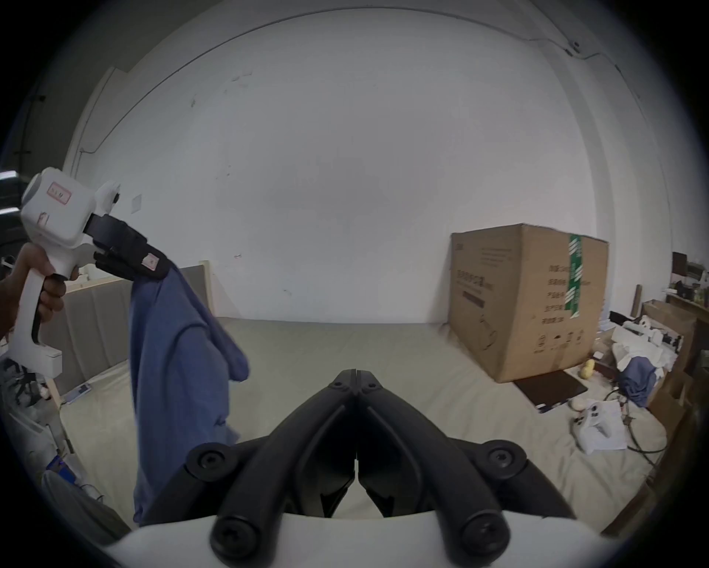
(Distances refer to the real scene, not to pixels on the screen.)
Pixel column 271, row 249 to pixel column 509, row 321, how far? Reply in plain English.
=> The distance from pixel column 271, row 249 to pixel column 509, row 321 is 118.2 cm.
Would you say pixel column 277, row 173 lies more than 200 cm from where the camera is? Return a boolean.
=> False
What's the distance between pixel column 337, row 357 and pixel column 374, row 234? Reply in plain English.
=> The direct distance between pixel column 337, row 357 and pixel column 374, row 234 works out to 64.9 cm.
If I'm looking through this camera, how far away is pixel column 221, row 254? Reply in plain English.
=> Relative to the camera, pixel column 221, row 254 sits at a depth of 118.6 cm.
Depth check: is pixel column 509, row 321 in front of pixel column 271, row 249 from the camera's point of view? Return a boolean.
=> True
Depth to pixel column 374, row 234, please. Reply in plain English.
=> From the lens, pixel column 374, row 234 is about 108.4 cm away.
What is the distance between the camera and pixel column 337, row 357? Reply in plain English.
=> Pixel column 337, row 357 sits 77.1 cm from the camera.
